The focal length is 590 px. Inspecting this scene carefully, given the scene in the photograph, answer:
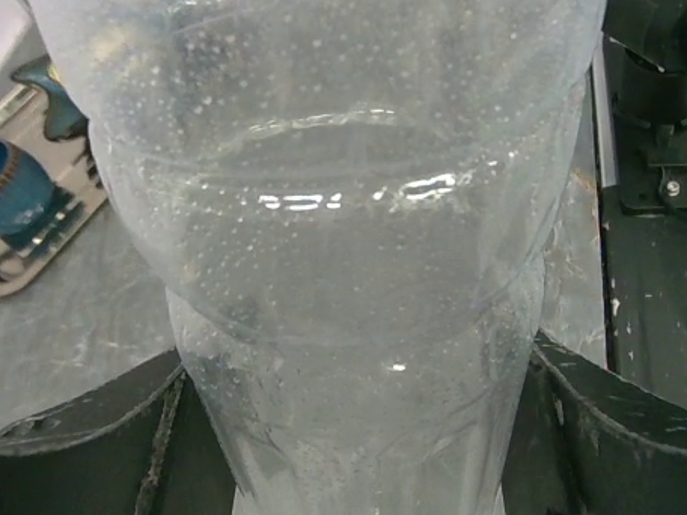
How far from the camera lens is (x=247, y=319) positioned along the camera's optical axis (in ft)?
0.289

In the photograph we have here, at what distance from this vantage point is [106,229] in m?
0.557

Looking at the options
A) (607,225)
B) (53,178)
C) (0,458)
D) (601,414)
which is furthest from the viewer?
(53,178)

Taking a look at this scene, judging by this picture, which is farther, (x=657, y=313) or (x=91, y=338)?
(x=91, y=338)

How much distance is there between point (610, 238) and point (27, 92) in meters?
0.655

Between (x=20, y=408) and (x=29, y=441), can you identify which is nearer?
(x=29, y=441)

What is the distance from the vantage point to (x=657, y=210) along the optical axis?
40.4 centimetres

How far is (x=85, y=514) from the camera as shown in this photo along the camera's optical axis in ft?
0.218

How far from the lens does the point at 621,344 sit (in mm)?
369

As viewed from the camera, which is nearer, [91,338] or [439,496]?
[439,496]

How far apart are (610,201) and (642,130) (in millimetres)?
63

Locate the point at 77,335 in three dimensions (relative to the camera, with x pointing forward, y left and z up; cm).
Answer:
(50.2, 22.0, -6.4)

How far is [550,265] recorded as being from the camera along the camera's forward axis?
1.354 feet

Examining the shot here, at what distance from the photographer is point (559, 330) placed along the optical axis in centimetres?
38.7

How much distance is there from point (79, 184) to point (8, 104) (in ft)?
0.635

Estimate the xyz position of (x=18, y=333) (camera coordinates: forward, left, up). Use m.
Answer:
(0.522, 0.278, -0.065)

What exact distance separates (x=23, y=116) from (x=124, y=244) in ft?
0.876

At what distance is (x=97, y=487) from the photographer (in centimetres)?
6.9

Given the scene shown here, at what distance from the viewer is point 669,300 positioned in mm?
373

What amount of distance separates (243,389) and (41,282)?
518 millimetres

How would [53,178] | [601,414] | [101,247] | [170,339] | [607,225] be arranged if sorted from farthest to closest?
[53,178]
[101,247]
[170,339]
[607,225]
[601,414]

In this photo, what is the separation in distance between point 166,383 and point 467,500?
0.058 metres

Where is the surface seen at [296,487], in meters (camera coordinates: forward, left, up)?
(0.102, 0.008, -0.039)
